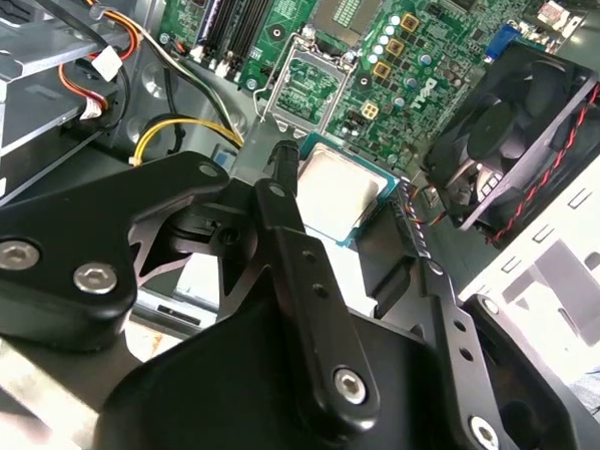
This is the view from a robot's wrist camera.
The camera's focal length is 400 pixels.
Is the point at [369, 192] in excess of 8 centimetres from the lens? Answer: Yep.
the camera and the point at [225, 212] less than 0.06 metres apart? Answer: Nope.
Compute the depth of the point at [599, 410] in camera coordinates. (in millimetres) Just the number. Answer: 1885
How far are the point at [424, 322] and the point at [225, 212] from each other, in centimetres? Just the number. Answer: 5.7
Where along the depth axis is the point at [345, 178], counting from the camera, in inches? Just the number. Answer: 5.7
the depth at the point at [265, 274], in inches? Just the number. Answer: 3.5
